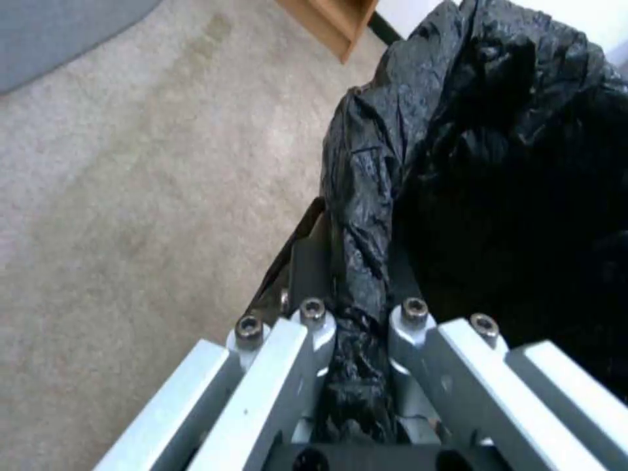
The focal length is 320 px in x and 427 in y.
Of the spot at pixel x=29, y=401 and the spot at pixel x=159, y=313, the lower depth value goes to the spot at pixel x=29, y=401.
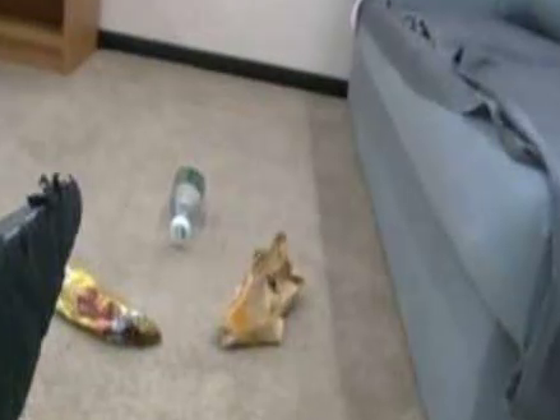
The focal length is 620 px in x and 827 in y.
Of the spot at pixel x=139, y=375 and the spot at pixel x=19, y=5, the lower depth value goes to the spot at pixel x=139, y=375.
